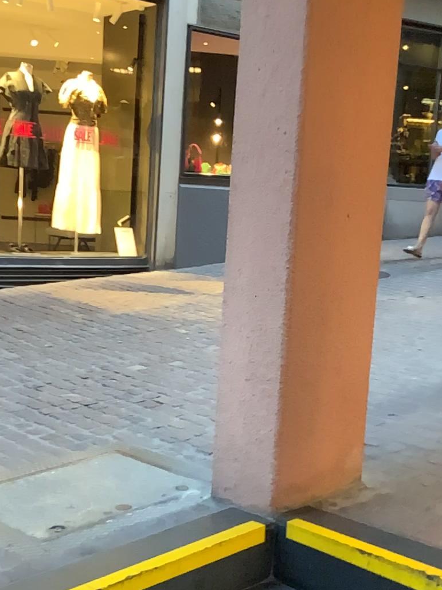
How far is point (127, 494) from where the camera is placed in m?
3.08

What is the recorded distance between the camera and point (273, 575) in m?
2.85

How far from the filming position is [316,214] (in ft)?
9.52

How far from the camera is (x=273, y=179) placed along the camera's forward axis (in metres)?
2.91

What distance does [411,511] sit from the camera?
2.96 meters

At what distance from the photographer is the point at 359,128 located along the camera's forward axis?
3000mm

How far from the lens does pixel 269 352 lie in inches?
116

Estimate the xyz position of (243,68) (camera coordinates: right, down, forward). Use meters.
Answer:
(0.07, -0.71, 2.92)

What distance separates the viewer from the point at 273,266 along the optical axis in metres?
2.92

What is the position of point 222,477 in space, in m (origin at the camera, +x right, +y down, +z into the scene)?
(0.00, 0.60, 3.01)

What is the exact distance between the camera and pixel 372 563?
103 inches
